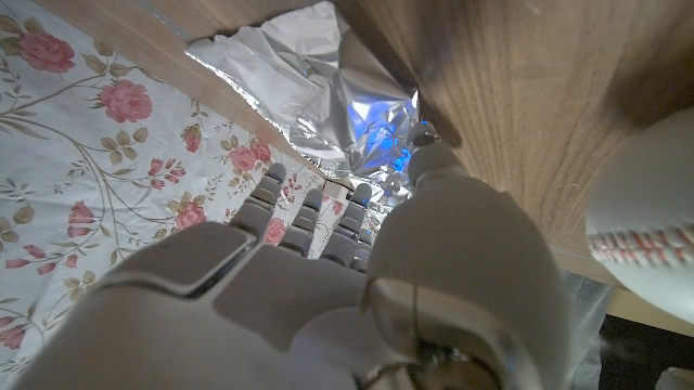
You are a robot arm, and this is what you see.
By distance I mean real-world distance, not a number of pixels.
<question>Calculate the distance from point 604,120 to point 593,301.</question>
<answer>1.261 metres</answer>
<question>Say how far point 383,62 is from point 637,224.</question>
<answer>0.125 metres</answer>
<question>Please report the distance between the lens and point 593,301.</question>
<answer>0.960 metres</answer>
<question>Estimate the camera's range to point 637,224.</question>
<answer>0.080 metres</answer>
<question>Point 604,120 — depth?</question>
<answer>0.113 metres</answer>
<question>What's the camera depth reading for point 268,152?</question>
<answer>0.592 metres</answer>
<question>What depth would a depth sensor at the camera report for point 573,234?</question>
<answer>0.289 metres</answer>
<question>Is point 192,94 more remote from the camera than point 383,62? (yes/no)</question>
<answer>Yes</answer>
